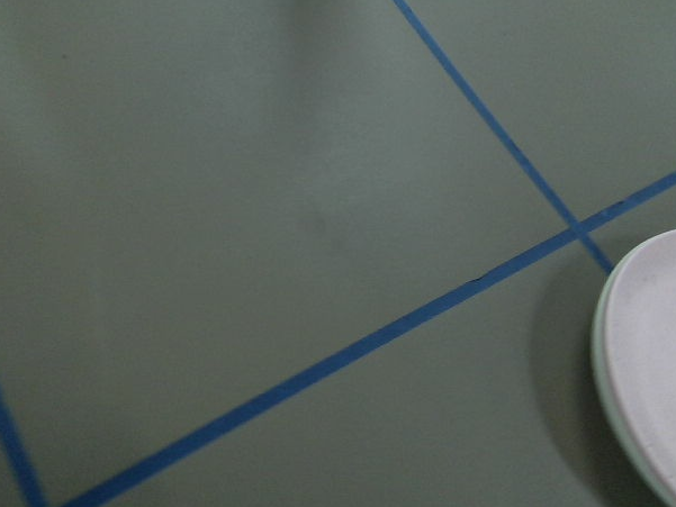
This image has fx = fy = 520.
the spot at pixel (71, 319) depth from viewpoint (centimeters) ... 31.2
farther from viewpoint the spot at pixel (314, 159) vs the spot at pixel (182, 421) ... spot at pixel (314, 159)
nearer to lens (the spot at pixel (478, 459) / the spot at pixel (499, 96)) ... spot at pixel (478, 459)
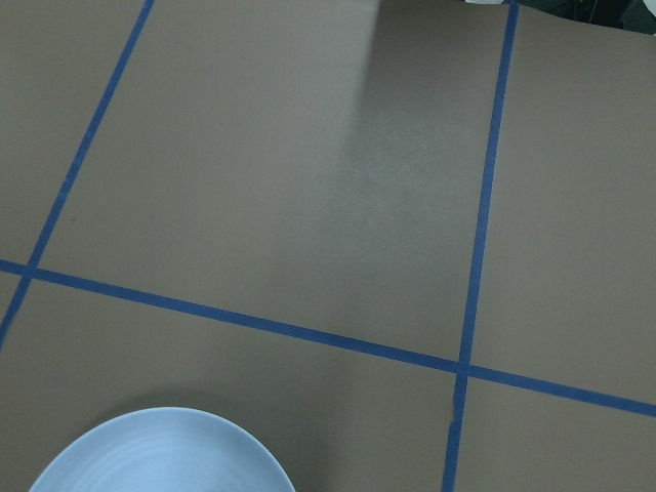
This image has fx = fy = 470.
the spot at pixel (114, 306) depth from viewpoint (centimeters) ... 42.7
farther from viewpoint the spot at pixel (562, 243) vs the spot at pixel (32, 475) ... spot at pixel (562, 243)
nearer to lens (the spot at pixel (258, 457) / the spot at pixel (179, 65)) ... spot at pixel (258, 457)
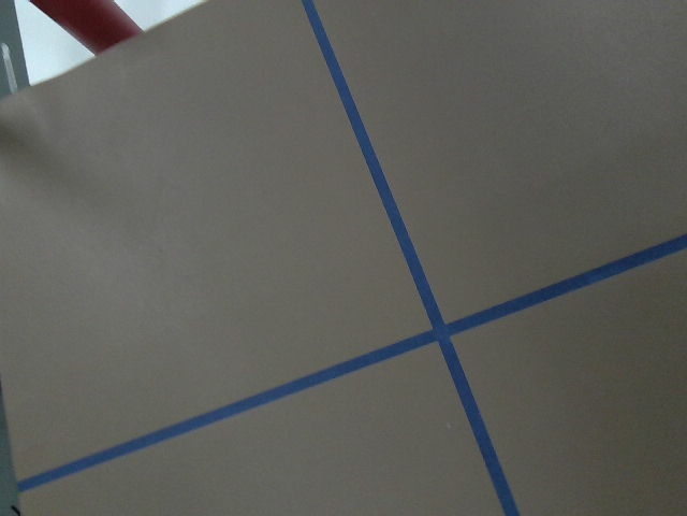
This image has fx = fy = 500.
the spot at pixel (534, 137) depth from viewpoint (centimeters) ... 40.8
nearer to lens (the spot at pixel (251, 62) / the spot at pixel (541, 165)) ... spot at pixel (541, 165)
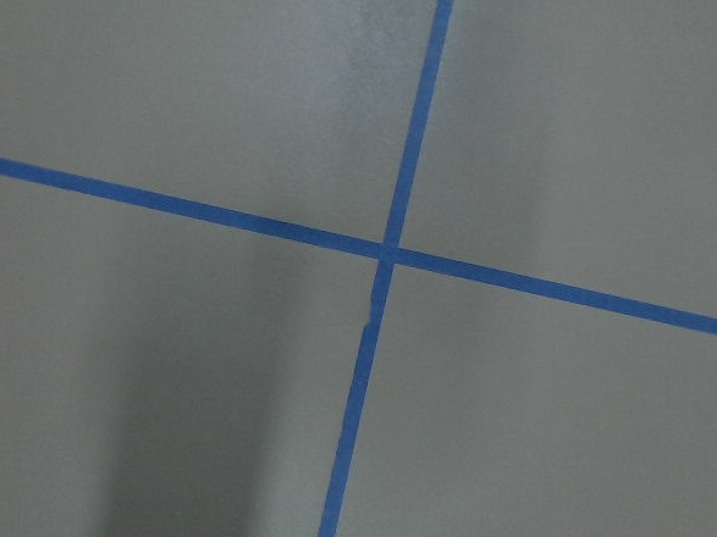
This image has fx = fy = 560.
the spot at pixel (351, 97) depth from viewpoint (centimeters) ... 35.1
